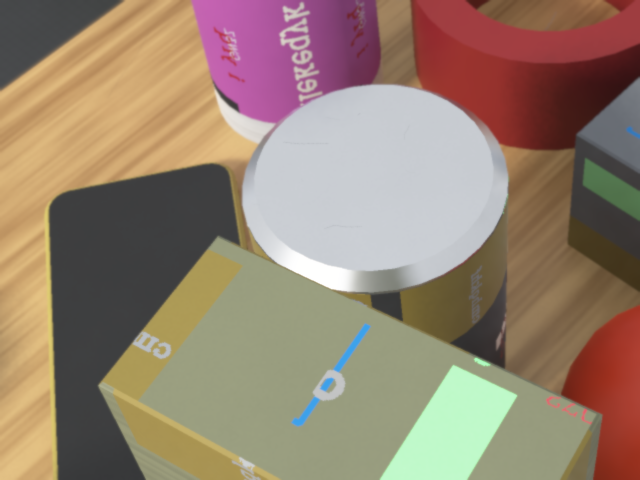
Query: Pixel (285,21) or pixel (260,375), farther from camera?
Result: pixel (285,21)
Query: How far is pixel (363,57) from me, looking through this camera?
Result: roughly 48 cm
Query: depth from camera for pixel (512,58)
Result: roughly 45 cm
